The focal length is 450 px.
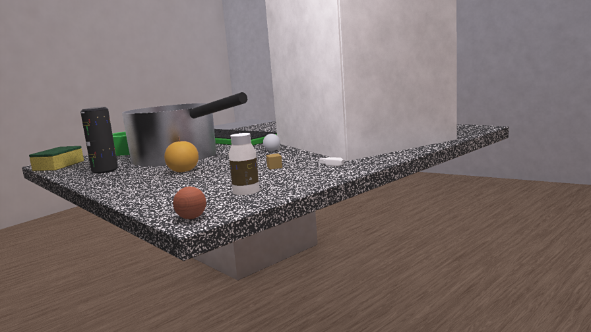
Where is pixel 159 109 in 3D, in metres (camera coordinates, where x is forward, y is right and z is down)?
(1.126, -0.337, -0.142)

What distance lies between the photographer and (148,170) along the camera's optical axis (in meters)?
0.94

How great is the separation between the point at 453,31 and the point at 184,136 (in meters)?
0.61

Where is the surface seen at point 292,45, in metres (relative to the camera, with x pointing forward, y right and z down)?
(0.985, -0.006, -0.263)

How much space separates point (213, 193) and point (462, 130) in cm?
68.8

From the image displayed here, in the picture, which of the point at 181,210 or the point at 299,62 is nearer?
the point at 181,210

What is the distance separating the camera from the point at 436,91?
0.95m

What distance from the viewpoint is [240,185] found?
2.261 ft

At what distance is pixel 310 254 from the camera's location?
2474mm

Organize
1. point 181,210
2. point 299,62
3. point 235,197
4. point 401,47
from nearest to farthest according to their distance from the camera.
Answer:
1. point 181,210
2. point 235,197
3. point 401,47
4. point 299,62

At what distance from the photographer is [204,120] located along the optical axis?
1.00m

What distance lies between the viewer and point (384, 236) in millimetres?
2649

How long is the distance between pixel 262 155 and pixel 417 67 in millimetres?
373

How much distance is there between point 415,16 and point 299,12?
0.23 meters

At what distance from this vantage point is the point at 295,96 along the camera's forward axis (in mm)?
1012

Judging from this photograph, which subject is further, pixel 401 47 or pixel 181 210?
pixel 401 47

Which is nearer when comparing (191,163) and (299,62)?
(191,163)

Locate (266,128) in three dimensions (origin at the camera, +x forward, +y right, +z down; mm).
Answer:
(1446, -92, -121)

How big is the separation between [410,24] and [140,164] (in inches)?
25.01

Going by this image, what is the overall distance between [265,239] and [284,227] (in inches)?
5.35

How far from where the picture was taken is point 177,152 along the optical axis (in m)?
0.86

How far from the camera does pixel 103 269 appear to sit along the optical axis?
8.206ft

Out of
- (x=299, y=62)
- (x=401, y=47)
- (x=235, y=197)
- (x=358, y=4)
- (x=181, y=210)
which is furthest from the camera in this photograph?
(x=299, y=62)
